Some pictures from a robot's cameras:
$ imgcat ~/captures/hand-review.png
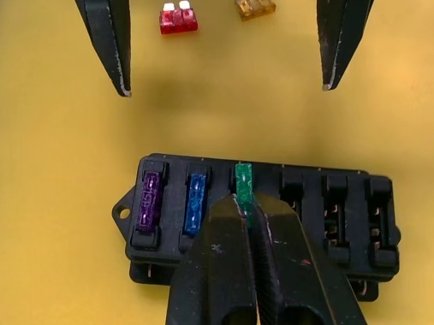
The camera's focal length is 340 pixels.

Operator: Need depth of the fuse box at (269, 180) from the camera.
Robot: 12.2 centimetres
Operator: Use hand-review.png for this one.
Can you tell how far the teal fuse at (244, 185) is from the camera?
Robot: 10.2 centimetres
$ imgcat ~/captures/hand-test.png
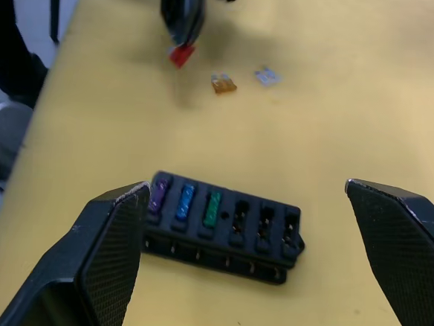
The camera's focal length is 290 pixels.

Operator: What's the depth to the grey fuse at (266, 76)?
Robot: 25.8 centimetres
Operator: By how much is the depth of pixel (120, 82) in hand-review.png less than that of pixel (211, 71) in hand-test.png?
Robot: 13.7 centimetres
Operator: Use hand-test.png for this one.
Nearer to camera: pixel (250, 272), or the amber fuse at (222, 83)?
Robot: pixel (250, 272)
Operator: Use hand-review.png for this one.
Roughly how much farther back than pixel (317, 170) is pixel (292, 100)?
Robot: 3.5 centimetres
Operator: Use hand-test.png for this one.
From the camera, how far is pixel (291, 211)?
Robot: 17.3 centimetres
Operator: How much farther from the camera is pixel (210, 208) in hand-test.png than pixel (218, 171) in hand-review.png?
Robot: 4.1 centimetres
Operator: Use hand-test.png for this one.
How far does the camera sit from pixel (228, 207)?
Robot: 16.8 centimetres
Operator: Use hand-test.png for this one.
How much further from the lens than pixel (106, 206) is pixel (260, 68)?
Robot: 18.9 centimetres
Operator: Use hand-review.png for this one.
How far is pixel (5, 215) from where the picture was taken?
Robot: 13.8 centimetres
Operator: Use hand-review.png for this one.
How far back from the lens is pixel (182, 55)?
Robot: 16.8 centimetres
